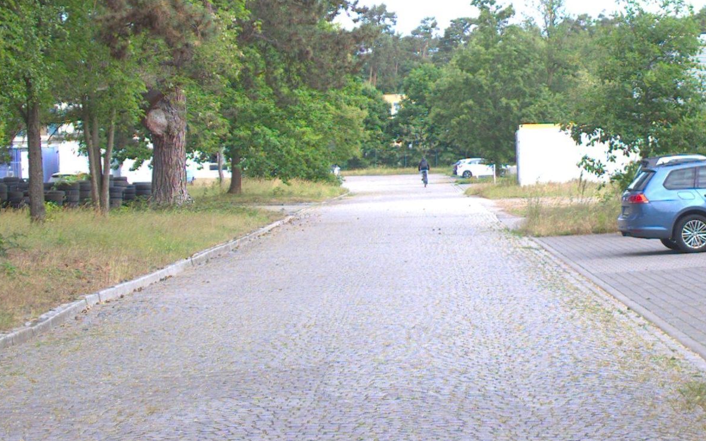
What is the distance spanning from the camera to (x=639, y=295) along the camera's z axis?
24.3 m

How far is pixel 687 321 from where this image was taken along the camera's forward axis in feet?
66.3

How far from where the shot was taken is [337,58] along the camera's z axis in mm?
59302

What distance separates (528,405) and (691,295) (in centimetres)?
1127

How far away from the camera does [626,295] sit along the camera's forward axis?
971 inches

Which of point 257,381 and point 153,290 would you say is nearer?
point 257,381

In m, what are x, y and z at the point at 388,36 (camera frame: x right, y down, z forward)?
(1.06, -5.47, 61.03)

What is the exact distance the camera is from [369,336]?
18050mm

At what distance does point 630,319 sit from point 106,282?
7.70 m

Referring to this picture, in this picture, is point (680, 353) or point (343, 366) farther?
point (680, 353)

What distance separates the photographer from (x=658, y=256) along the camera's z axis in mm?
31893

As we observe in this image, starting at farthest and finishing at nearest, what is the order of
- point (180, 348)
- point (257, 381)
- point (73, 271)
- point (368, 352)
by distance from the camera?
1. point (73, 271)
2. point (180, 348)
3. point (368, 352)
4. point (257, 381)

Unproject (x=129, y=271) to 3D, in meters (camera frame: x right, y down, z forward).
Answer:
(-3.05, 0.69, 28.01)

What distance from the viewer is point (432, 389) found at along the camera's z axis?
45.1ft

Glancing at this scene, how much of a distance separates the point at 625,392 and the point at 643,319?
6.83 m

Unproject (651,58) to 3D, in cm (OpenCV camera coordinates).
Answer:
(633, -343, 4321)

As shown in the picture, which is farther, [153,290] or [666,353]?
[153,290]

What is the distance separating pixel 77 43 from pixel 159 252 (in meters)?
10.4

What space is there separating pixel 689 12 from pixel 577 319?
81.4 ft

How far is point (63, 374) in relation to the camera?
16.0 metres

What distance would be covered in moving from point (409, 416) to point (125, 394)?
2640mm

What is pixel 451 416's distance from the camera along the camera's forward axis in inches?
482

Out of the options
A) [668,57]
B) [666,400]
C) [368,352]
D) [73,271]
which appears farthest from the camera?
[668,57]
